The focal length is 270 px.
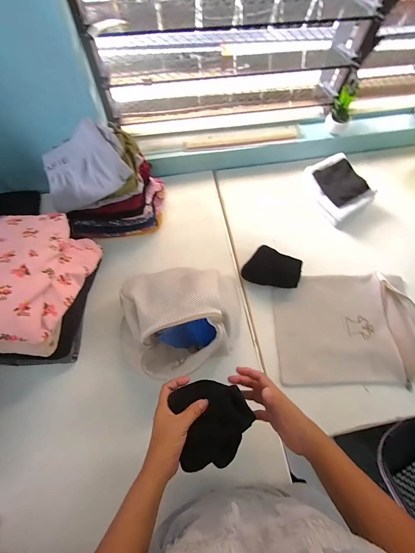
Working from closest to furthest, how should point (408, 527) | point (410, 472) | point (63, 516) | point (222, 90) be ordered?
1. point (408, 527)
2. point (63, 516)
3. point (222, 90)
4. point (410, 472)

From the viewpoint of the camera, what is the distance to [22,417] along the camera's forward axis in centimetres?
56.0

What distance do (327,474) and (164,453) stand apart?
8.67 inches

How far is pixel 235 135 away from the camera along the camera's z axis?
0.711 m

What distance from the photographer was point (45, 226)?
0.484 meters

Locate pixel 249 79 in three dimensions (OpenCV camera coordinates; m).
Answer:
(0.114, -0.532, 0.717)

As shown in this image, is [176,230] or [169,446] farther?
[176,230]

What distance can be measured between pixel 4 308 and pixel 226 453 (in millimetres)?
387

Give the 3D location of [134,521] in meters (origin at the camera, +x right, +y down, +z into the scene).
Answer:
(-0.086, 0.289, 0.313)

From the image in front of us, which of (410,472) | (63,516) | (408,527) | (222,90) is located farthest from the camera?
(410,472)

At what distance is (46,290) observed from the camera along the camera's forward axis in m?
0.448

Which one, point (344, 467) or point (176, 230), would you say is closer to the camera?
point (344, 467)

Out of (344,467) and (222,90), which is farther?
(222,90)

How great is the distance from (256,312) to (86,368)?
43.3 cm

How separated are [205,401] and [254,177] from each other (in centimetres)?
58.6

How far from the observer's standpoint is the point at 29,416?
567 mm

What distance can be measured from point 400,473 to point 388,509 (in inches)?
42.65

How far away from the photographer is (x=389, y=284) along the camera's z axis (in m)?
0.623

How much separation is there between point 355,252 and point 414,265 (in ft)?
0.484

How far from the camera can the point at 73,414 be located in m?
0.611

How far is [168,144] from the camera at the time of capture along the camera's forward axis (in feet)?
2.293

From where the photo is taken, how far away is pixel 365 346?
23.19 inches

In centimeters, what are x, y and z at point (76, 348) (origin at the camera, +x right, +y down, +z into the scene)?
(-27.6, 15.2, 56.1)
